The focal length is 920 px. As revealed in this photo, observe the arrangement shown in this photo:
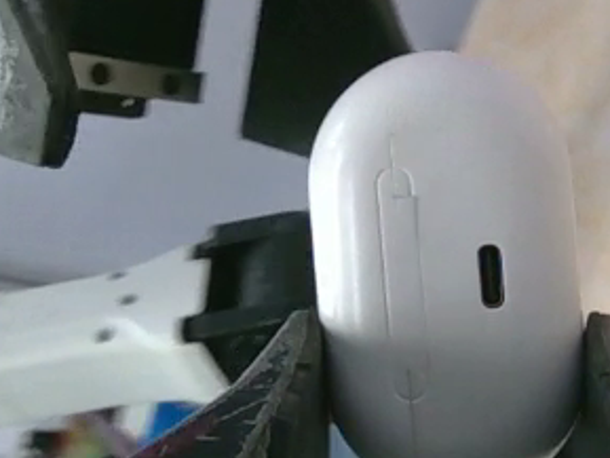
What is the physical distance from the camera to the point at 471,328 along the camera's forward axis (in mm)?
126

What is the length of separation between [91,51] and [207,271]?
0.210 metres

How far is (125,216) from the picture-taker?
783mm

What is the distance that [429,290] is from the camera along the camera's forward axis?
127mm

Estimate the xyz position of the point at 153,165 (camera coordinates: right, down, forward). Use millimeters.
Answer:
(-115, -50, 760)

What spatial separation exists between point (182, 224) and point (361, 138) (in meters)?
0.671

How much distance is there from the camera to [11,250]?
793 millimetres

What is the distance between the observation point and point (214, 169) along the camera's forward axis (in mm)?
766

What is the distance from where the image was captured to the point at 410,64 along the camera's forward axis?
0.436ft

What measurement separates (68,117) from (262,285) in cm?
28.5

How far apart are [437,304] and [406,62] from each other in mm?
36

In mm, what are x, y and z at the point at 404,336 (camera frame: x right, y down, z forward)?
(14, 15, 128)

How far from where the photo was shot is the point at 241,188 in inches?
30.62

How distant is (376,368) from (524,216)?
0.030m

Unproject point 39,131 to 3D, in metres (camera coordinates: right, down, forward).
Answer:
(-0.038, -0.014, 0.145)

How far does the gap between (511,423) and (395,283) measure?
0.025 meters

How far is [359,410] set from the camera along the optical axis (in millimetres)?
131

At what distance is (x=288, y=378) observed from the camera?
4.44 inches

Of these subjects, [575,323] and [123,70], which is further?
[123,70]
